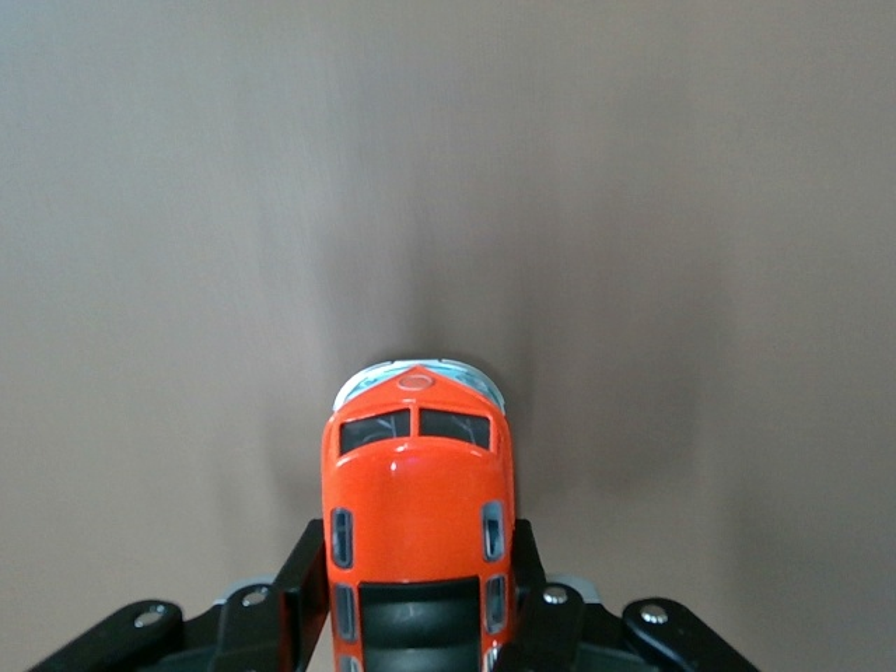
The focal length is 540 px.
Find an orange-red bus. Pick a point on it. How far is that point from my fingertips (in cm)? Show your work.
Where the fingertips would meet: pixel (418, 547), depth: about 16.4 cm
Orange-red bus: pixel (417, 454), depth: about 12.0 cm
Ahead = object depth - fingertip depth = 12.0 - 16.4 = -4.4 cm
Right of the fingertips: about 0.3 cm
Down from the fingertips: about -3.7 cm
Distance = sqrt(ahead^2 + right^2 + down^2) = sqrt((-4.4)^2 + 0.3^2 + (-3.7)^2) = 5.8 cm
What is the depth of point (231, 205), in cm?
16.3
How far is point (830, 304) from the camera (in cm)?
17.2
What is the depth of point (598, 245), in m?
0.17
